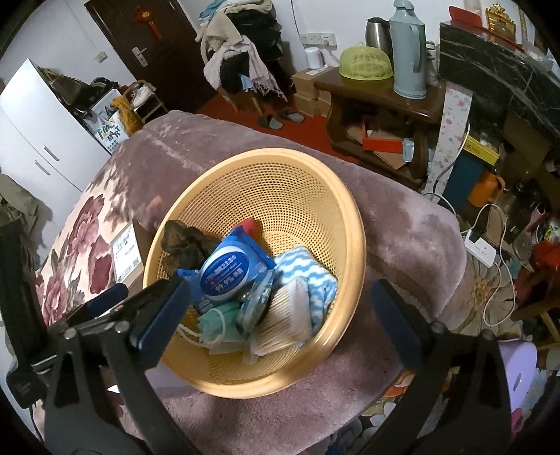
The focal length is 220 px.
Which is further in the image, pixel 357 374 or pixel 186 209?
pixel 186 209

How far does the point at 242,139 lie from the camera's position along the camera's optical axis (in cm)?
51.2

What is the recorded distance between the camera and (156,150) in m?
0.64

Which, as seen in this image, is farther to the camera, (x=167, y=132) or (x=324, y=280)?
(x=167, y=132)

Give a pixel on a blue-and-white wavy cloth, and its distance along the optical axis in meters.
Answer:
[308,277], 0.232 meters

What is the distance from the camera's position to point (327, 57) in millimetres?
1086

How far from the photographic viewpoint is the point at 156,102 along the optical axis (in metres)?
1.36

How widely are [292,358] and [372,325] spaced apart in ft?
0.42

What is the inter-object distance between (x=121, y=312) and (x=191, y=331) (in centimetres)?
11.6

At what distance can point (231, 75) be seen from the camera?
3.868 ft

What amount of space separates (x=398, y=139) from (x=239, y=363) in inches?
39.50

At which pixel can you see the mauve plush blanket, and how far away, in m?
(403, 227), 0.269 m

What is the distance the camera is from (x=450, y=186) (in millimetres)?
607

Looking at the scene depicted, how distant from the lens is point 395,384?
18.1 centimetres

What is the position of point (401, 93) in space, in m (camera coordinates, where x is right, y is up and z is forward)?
(0.436, 0.453, 0.557)

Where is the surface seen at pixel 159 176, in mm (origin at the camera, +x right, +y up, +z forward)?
(-337, 133, 541)

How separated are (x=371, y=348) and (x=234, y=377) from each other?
0.498 ft

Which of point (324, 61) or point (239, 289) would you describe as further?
point (324, 61)

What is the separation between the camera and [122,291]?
183mm
